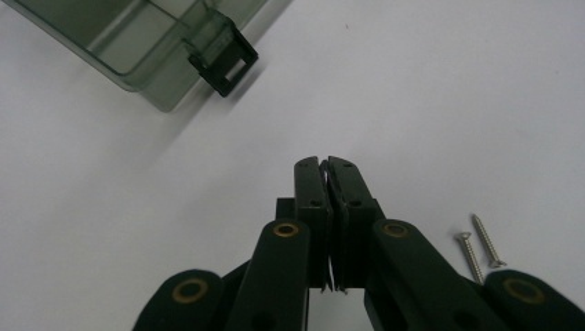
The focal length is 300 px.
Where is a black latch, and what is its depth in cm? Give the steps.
Position in the image: (224, 55)
Endpoints: (197, 29), (243, 75)
Span in pixels = √((243 - 197)² + (75 - 29)²) = 65 px
True span ≈ 3.0 cm
Distance from the camera = focal length × true span / span in pixels = 300 × 3.0 / 65 = 13.8 cm
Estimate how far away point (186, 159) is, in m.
0.146
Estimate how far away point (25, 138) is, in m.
0.151
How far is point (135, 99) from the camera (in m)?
0.154
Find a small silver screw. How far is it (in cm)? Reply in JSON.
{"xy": [496, 262], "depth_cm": 13.1}
